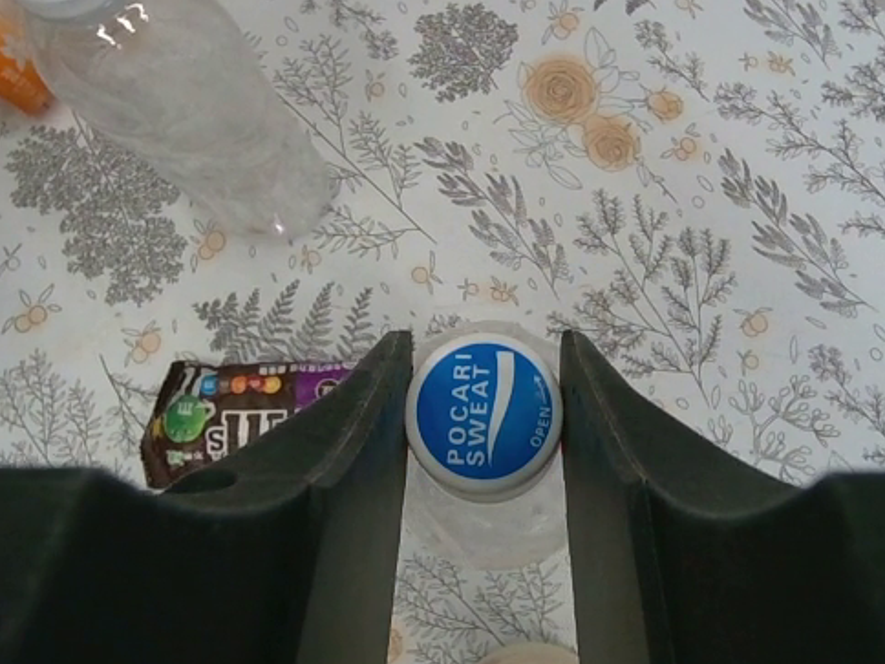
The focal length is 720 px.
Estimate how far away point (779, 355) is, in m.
0.359
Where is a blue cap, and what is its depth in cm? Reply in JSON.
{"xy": [483, 412], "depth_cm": 12.1}
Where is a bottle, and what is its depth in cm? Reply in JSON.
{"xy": [134, 46], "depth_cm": 20.7}
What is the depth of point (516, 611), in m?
0.329
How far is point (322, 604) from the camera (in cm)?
7.0
